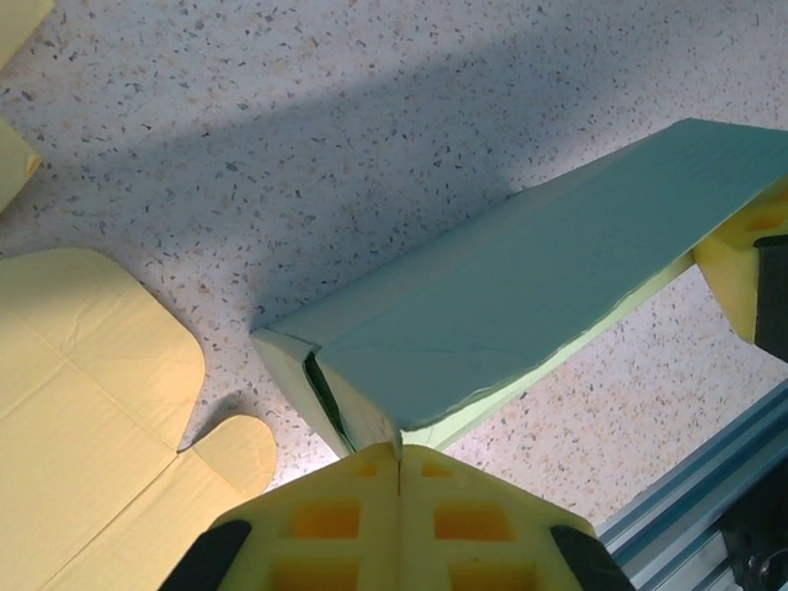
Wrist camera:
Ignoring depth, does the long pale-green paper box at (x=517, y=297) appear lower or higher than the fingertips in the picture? higher
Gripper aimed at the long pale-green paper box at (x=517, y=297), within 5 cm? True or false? true
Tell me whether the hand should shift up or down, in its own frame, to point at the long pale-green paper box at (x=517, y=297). up
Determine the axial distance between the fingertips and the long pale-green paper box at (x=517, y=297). approximately 3.5 cm
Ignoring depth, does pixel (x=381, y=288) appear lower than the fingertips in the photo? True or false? false
